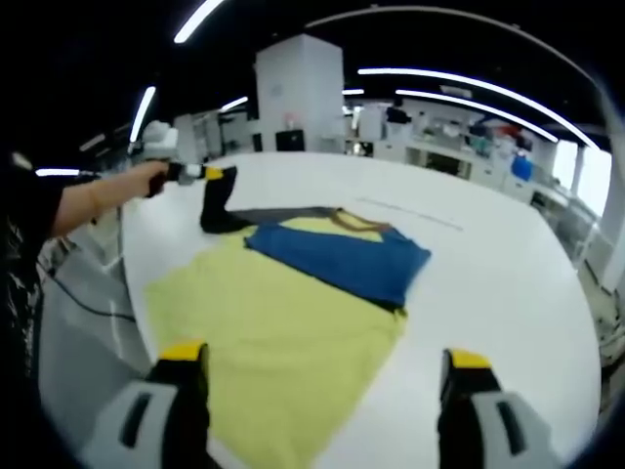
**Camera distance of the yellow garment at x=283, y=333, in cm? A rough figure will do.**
22 centimeters

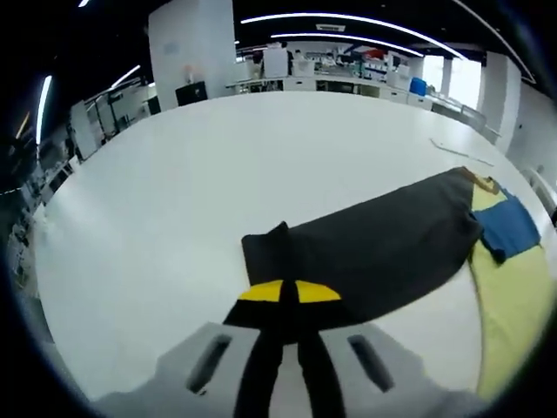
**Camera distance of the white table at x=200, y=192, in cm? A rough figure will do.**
24 centimeters

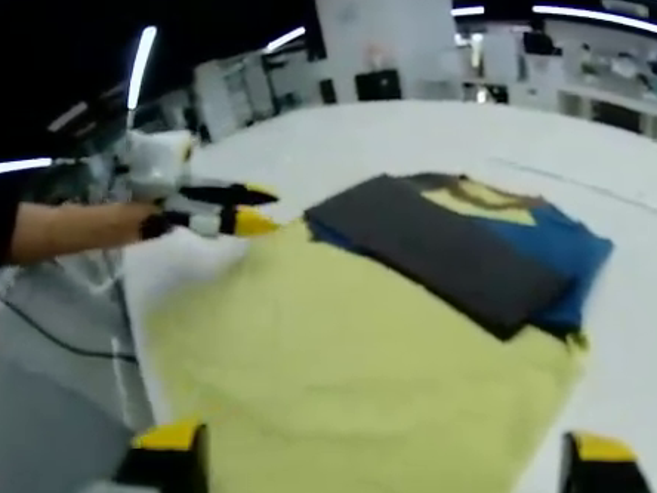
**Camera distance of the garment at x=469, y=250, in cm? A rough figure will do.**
26 centimeters

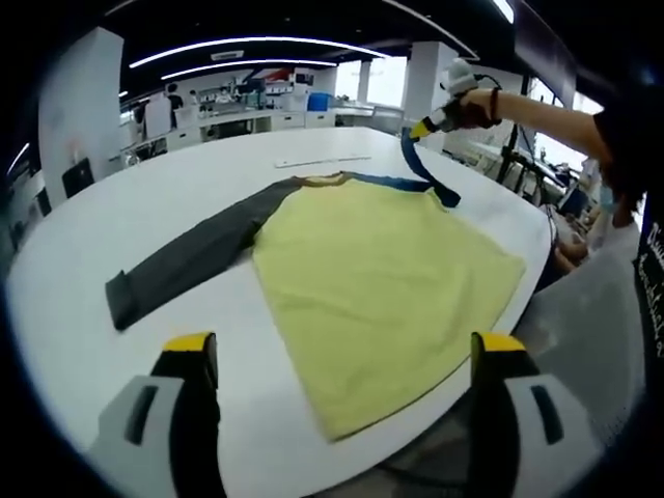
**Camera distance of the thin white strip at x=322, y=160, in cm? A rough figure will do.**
59 centimeters

